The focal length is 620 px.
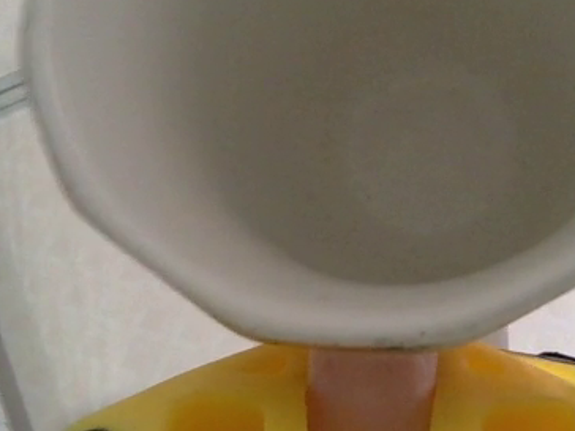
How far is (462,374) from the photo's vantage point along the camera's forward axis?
0.076 metres

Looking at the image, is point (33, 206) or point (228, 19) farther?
point (33, 206)

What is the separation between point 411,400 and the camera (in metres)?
0.075

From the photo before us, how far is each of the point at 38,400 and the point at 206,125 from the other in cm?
75.7

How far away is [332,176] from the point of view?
12.8 cm

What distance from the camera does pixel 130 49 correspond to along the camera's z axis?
0.272ft

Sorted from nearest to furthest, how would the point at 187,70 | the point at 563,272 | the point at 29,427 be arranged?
the point at 563,272 < the point at 187,70 < the point at 29,427

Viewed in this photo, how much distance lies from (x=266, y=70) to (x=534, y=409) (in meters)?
0.073

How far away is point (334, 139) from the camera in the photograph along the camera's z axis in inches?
5.04

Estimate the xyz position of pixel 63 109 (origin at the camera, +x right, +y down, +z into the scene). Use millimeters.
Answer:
(-23, -11, 67)

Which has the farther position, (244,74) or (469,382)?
(244,74)

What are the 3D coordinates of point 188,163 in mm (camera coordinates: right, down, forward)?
(-14, -8, 91)

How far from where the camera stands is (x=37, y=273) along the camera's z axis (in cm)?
79.9

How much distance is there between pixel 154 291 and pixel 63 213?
15.4 cm

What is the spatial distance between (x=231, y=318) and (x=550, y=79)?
7.3cm

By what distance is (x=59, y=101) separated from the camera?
6.7 centimetres

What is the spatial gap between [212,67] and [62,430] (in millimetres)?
753

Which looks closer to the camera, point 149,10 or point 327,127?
point 149,10

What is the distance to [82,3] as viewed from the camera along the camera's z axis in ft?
0.247

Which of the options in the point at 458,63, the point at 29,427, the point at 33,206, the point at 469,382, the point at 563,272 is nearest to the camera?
the point at 563,272

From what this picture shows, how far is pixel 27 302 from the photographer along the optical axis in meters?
0.793

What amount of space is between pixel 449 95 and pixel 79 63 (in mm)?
78

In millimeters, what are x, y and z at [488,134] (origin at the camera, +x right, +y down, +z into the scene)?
(41, -16, 122)
